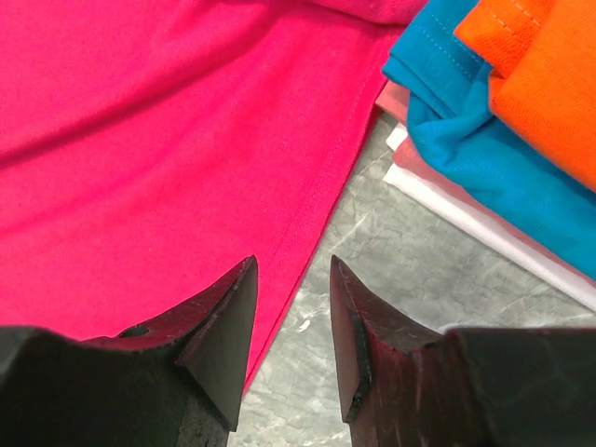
As seen in the photo, which lies farther from the camera: pixel <547, 14> or pixel <259, 403>? Answer: pixel <259, 403>
Checking: how far is pixel <138, 120> from my camera right now? Answer: 0.197 metres
How far off is pixel <314, 360> from whoever took this picture? Answer: 0.219 metres
